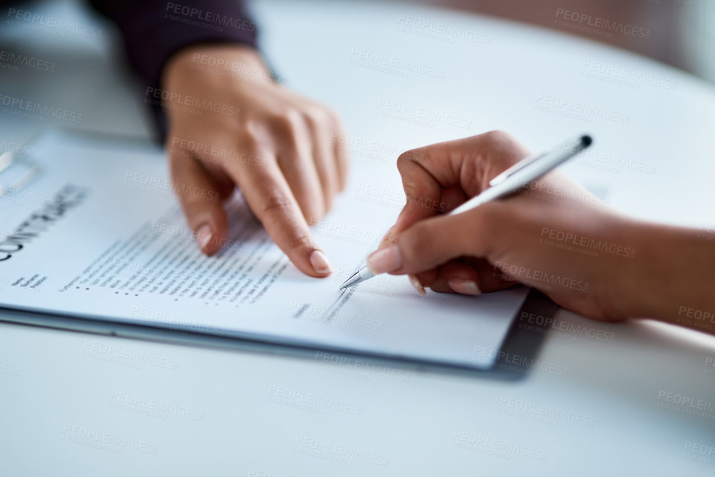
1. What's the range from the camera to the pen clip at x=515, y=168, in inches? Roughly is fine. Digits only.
15
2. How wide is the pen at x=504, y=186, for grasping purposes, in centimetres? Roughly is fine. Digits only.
1
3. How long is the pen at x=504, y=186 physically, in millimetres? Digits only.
134
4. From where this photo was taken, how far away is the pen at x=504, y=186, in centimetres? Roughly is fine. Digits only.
37
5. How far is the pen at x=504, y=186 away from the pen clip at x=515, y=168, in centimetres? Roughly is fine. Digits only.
1
